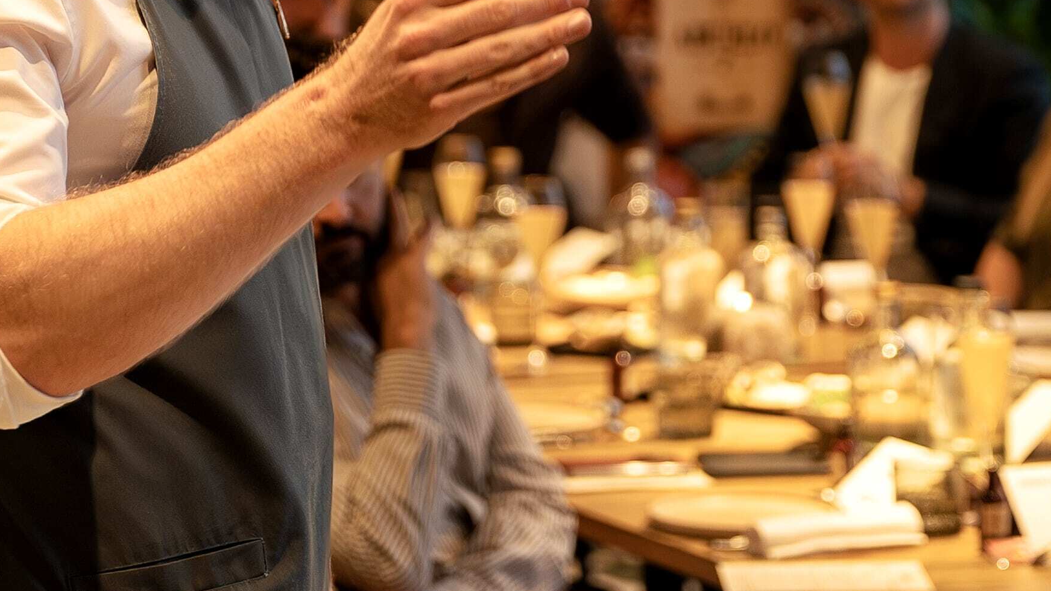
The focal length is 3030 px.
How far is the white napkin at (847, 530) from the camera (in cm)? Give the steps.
Endpoints: (752, 537), (921, 523)
Real size: about 19.5 cm
Size in the image = sqrt((921 - 752)^2 + (537 - 523)^2) = 170 px
Distance = focal length * real size / size in the image = 3030 * 19.5 / 170 = 347.6 cm
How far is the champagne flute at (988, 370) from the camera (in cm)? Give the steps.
Endpoints: (987, 301), (976, 450)
Real size: about 19.4 cm
Size in the image = sqrt((987 - 976)^2 + (450 - 301)^2) = 149 px
Distance = focal length * real size / size in the image = 3030 * 19.4 / 149 = 394.5 cm
